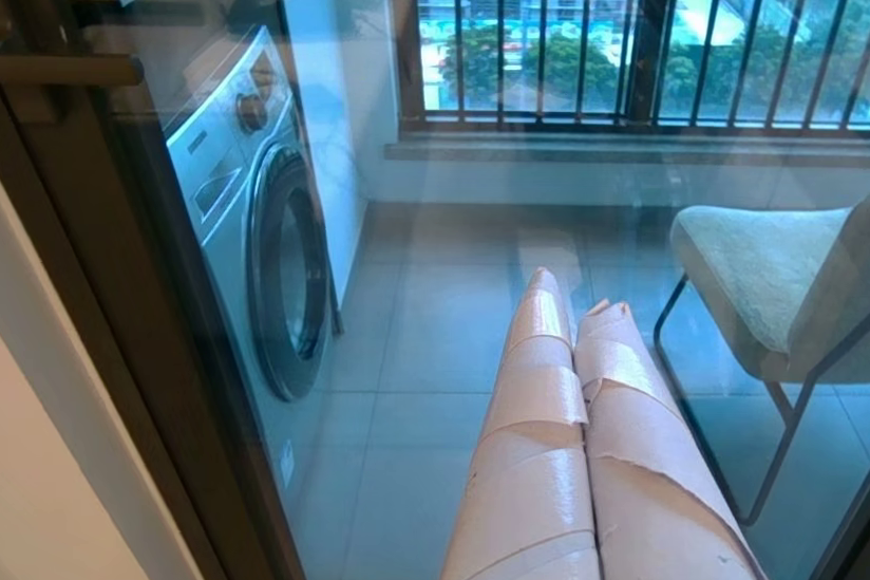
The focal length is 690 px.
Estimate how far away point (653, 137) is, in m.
0.587
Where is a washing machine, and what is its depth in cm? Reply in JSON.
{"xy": [237, 143], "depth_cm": 58.3}
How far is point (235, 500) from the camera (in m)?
0.832
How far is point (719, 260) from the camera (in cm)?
67.1
